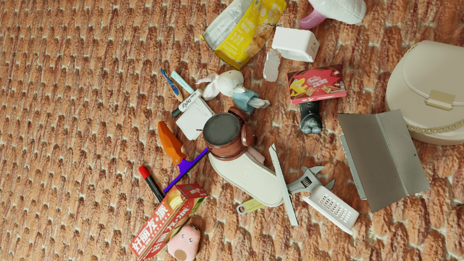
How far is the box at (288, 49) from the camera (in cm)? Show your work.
Opposite edges: (266, 54), (316, 54)
Physical size ≈ 12.8 cm
Size in the image = 316 − 266 = 50 px
Focal length ≈ 330 px
Depth = focal length × physical size ÷ size in the image = 330 × 12.8 ÷ 50 = 84.5 cm
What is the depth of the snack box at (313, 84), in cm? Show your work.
Opposite edges: (288, 89), (343, 80)
Physical size ≈ 13.8 cm
Size in the image = √((343 − 288)² + (89 − 80)²) = 56 px
Depth = focal length × physical size ÷ size in the image = 330 × 13.8 ÷ 56 = 81.3 cm
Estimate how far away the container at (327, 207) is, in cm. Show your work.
Opposite edges: (303, 196), (353, 234)
Physical size ≈ 14.6 cm
Size in the image = √((353 − 303)² + (234 − 196)²) = 63 px
Depth = focal length × physical size ÷ size in the image = 330 × 14.6 ÷ 63 = 76.5 cm
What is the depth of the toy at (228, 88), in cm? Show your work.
Opposite edges: (196, 81), (269, 104)
Physical size ≈ 21.0 cm
Size in the image = √((269 − 196)² + (104 − 81)²) = 77 px
Depth = focal length × physical size ÷ size in the image = 330 × 21.0 ÷ 77 = 90.0 cm
